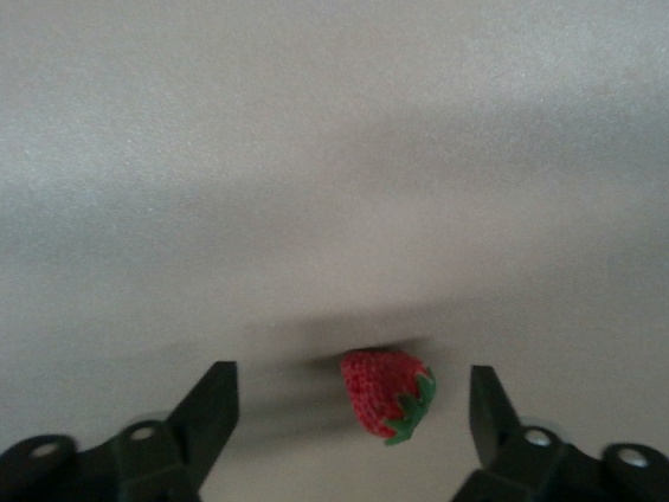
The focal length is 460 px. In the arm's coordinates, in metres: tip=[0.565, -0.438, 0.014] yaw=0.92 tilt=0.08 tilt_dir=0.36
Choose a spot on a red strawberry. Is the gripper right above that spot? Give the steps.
Red strawberry: pixel (391, 384)
Going straight down, the gripper lands at: (353, 396)
Gap right in the image ≈ 0.013 m
Gap up in the image ≈ 0.006 m
Image right, in the arm's axes = (cos(yaw), sin(yaw)) = (cos(0.92), sin(0.92)) = (0.606, 0.796)
Image up, in the arm's axes = (-sin(yaw), cos(yaw)) = (-0.796, 0.606)
Move = gap right · image right + gap up · image up = 0.013 · (0.606, 0.796) + 0.006 · (-0.796, 0.606) = (0.003, 0.014) m
Target = tip + move = (0.565, -0.438) + (0.003, 0.014) = (0.568, -0.424) m
Distance to move = √(0.003² + 0.014²) = 0.014 m
Lined up (within 0.02 m)? 0.014 < 0.02, so yes
